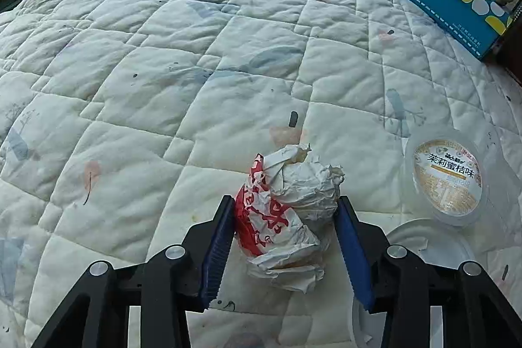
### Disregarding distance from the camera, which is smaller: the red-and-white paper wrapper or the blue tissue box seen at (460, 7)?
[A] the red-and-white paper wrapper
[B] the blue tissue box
[A]

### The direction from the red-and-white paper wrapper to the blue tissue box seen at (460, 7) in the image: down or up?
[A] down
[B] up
[B]

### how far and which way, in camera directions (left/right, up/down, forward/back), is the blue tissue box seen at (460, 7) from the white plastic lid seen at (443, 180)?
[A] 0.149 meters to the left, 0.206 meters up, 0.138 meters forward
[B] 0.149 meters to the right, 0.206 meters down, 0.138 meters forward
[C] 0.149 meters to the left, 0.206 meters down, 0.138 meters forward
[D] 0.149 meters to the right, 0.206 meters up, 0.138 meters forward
[D]

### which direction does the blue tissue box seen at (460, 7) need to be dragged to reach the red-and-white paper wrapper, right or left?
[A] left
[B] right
[A]

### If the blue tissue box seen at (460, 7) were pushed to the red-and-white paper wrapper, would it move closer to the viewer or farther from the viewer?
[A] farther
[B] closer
[B]

